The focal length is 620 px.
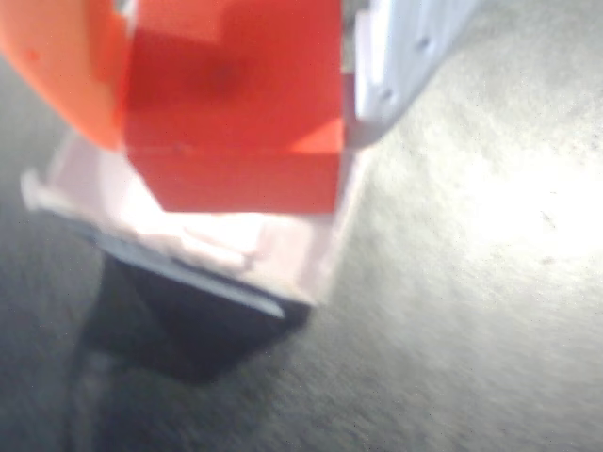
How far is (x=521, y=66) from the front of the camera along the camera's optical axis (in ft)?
0.533

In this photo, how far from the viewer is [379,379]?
138 millimetres

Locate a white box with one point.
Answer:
(282, 255)

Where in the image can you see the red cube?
(236, 113)

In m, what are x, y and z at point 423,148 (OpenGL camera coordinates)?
(0.025, 0.019, -0.154)

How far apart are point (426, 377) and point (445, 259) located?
0.092 ft

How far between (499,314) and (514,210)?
0.026 metres

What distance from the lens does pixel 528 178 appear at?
153 mm

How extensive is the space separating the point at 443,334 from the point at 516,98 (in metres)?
0.066

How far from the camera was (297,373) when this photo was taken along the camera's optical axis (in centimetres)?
13.8

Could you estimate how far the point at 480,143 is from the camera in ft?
0.509

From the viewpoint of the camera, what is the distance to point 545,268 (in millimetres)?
146

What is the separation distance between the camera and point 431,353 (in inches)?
5.50

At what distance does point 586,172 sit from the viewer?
0.154 metres

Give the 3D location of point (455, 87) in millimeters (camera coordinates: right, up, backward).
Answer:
(35, 36, -160)
